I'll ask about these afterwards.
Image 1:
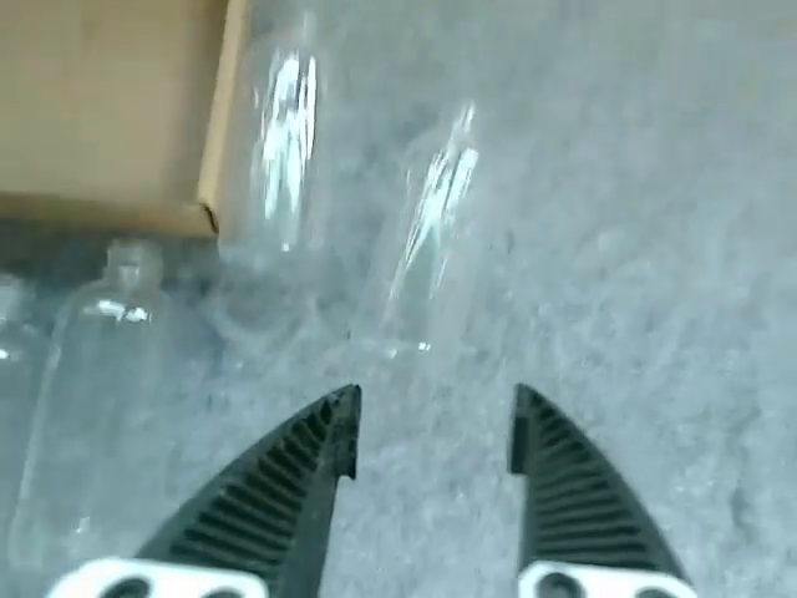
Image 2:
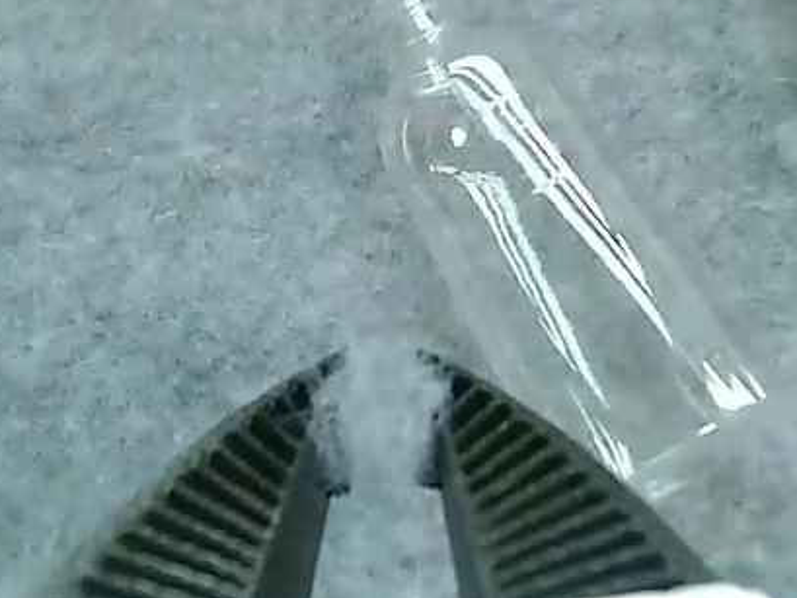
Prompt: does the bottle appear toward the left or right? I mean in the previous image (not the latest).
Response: left

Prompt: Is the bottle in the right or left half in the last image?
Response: right

